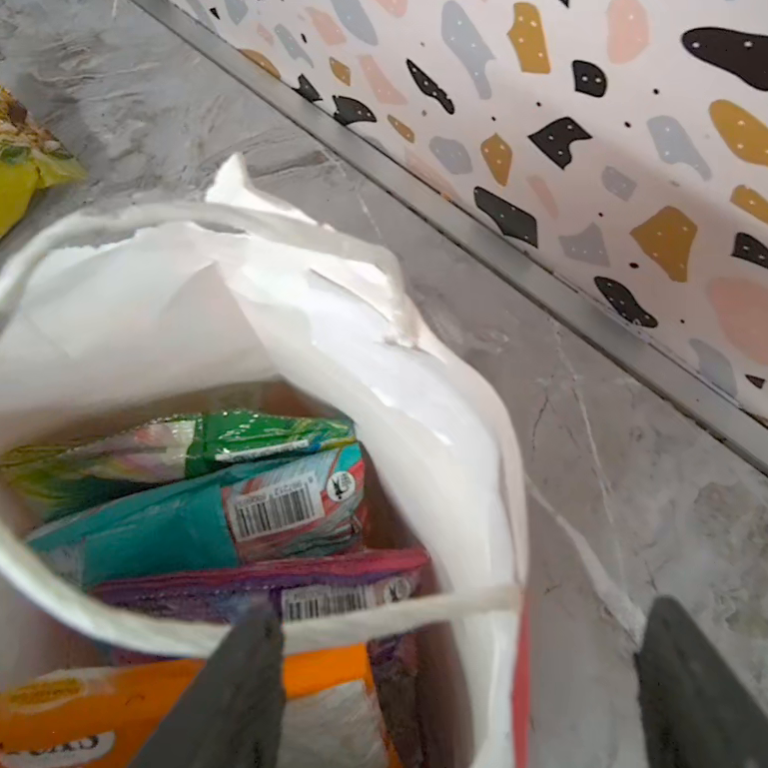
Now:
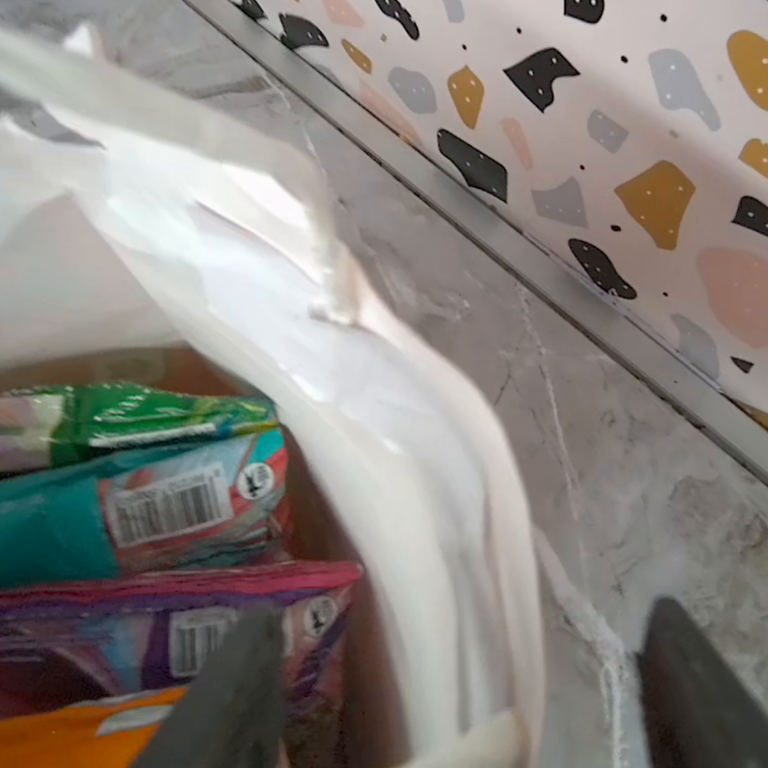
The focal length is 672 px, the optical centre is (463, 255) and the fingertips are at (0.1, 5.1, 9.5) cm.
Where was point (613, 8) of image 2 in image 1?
[614, 85]
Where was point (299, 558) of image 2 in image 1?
[375, 548]
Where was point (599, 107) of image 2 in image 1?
[610, 164]
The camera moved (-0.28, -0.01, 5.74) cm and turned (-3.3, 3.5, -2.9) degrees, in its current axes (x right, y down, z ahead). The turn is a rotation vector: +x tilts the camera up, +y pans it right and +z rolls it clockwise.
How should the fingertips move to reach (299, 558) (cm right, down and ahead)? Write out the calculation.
In image 1: (375, 548)
Lens distortion: small, but non-square pixels can throw off triangulation
Depth by eye: about 24.7 cm
Right of the camera: about -6.1 cm
Down from the camera: about 10.4 cm
From the fingertips = (right, down, depth) - fingertips = (-6.1, 10.4, 24.7) - (0.1, 5.1, 9.5) = (-6.2, 5.3, 15.2) cm
Between the fingers? no
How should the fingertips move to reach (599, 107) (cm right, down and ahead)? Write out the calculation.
In image 1: (610, 164)
Lens distortion: small
Without the rotation = (610, 164) rotated by (3.3, -3.5, 2.9) degrees = (574, 132)
Disparity in x = 574 - 599 = -25 px
Pixels from centre = 574 - 463 = 111 px
Depth = (focal length * move right - pixels from centre * move ahead) / disparity = (672 * (-0.28) - 111 * 5.74) / (-25) = (-188.16 - 637.14) / (-25) = -825.3 / (-25) = 33.0 cm
Right of the camera: about 6.7 cm
Down from the camera: about -6.8 cm
From the fingertips = (right, down, depth) - fingertips = (6.7, -6.8, 33.0) - (0.1, 5.1, 9.5) = (6.6, -11.9, 23.5) cm
Between the fingers? no
